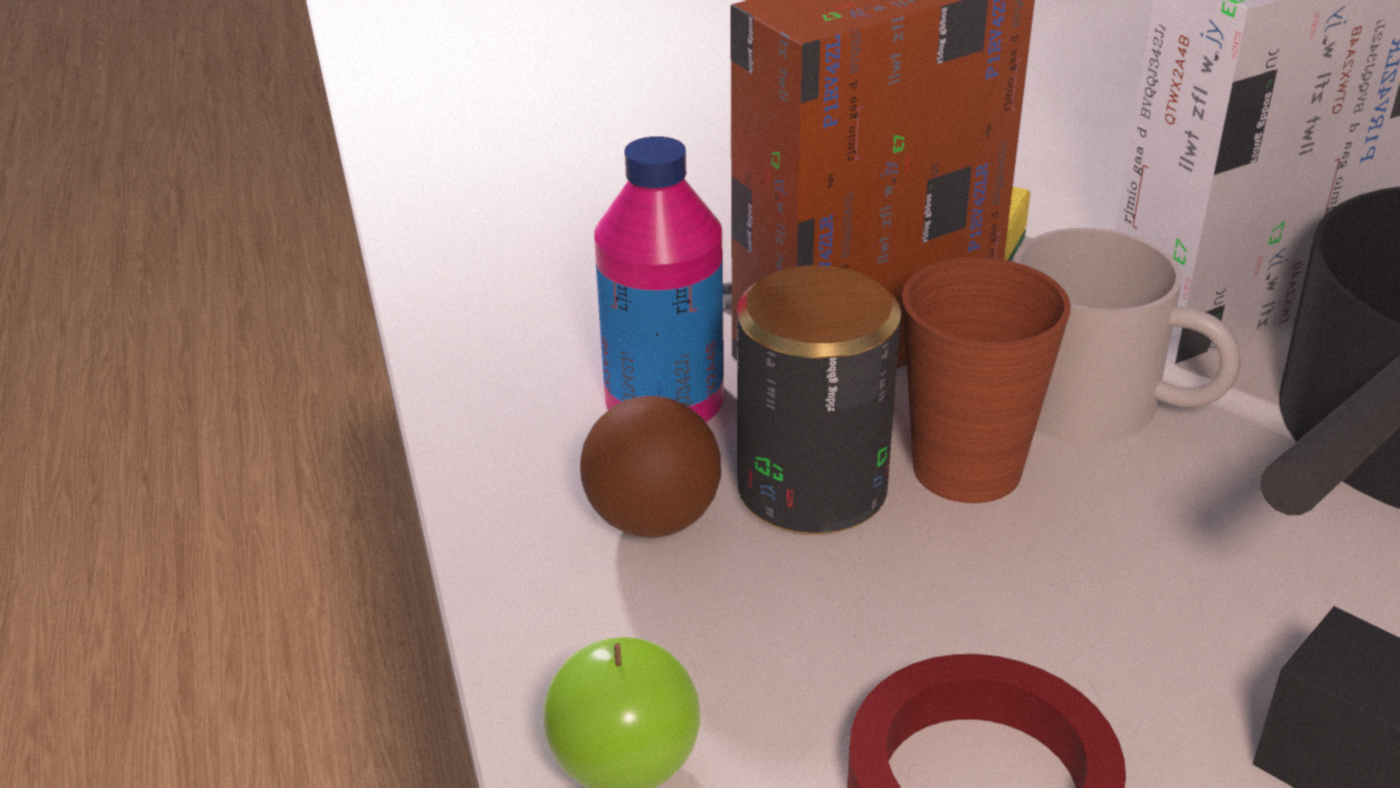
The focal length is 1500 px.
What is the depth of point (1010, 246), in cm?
90.1
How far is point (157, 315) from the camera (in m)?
2.273
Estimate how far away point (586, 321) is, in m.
0.869
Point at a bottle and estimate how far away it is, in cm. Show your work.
Location: (660, 284)
Opposite edges: (597, 279), (722, 278)
Span in pixels = sqrt((722 - 597)^2 + (279 - 278)^2) = 125 px
Real span ≈ 6.2 cm
Distance from the camera = focal length * real span / span in pixels = 1500 * 6.2 / 125 = 74.4 cm
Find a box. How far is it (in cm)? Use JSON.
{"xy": [872, 135], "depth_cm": 72.6}
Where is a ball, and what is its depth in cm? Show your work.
Location: (650, 466)
Opposite edges: (650, 396), (650, 537)
Span in pixels = 537 - 396 = 141 px
Real span ≈ 6.5 cm
Distance from the camera = focal length * real span / span in pixels = 1500 * 6.5 / 141 = 69.1 cm
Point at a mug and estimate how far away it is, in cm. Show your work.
Location: (1118, 344)
Opposite edges: (1117, 231), (1142, 429)
Span in pixels = sqrt((1142 - 1117)^2 + (429 - 231)^2) = 200 px
Real span ≈ 10.5 cm
Distance from the camera = focal length * real span / span in pixels = 1500 * 10.5 / 200 = 78.8 cm
